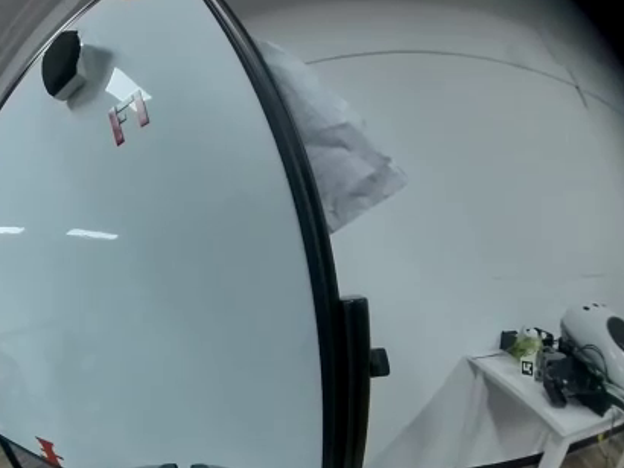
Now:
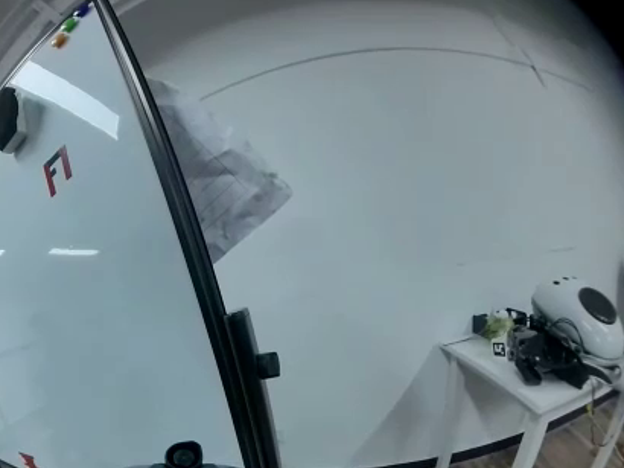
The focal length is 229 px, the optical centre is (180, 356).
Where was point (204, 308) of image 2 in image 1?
[317, 290]
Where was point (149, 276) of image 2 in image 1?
[250, 245]
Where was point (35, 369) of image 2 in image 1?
[71, 348]
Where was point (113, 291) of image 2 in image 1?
[195, 260]
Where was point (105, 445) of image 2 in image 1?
[150, 440]
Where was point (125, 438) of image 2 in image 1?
[179, 433]
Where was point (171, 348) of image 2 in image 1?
[265, 333]
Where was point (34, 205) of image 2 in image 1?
[91, 161]
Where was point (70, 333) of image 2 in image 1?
[126, 307]
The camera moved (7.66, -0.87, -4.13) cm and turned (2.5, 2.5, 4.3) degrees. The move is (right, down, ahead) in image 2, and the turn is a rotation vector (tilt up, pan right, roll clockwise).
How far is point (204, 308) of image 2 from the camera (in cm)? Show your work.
Match in image 1: (317, 290)
Lens distortion: too large to triangulate
Estimated depth ≈ 21.4 cm
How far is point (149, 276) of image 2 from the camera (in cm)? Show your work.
Match in image 1: (250, 245)
Lens distortion: too large to triangulate
Estimated depth ≈ 22.9 cm
